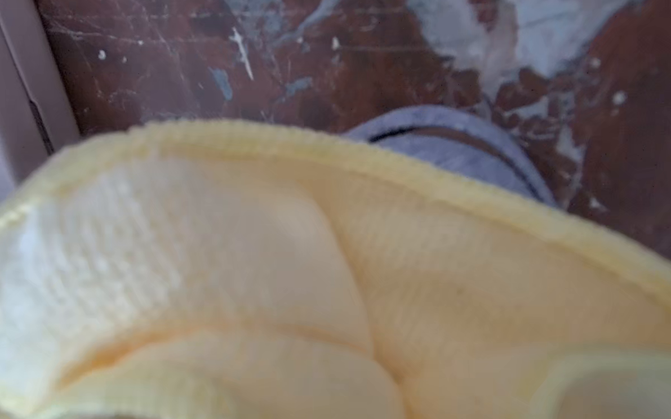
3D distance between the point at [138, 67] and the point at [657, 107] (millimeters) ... 134
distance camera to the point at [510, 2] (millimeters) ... 74
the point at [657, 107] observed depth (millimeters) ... 73
